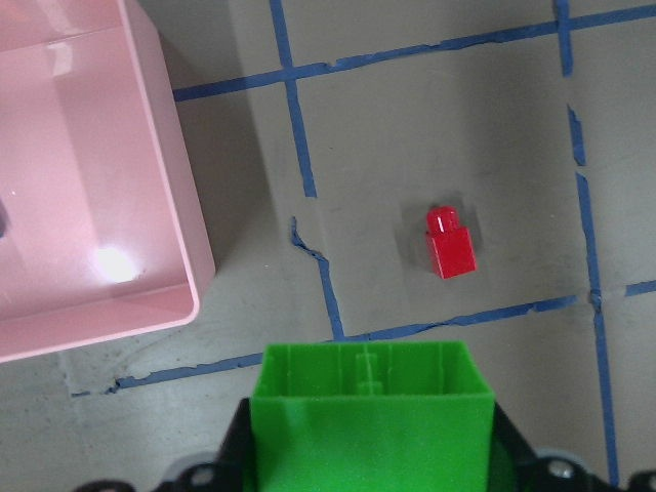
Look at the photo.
From the spot at pixel column 378, row 380, how far is the spot at pixel column 559, row 400 (centimetres)? 38.1 cm
From the camera, how far is the spot at pixel column 437, row 315 (centimetres)? 43.4 cm
Q: distance between the spot at pixel column 437, row 315 and the spot at pixel column 3, row 264 (centimetres)? 38.5 cm
